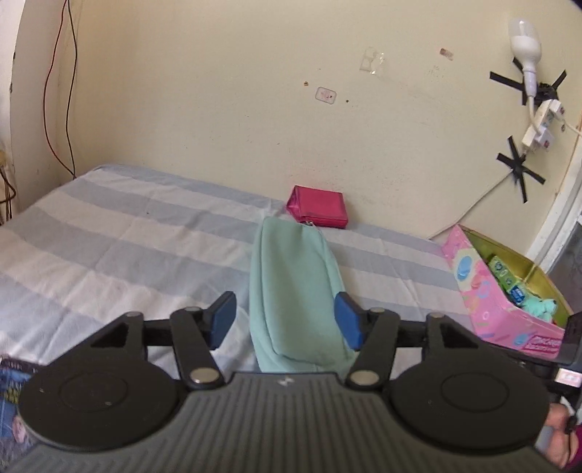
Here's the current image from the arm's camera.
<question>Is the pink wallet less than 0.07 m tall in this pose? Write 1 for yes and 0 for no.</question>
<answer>1</answer>
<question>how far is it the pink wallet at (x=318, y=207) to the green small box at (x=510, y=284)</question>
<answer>0.391 m</answer>
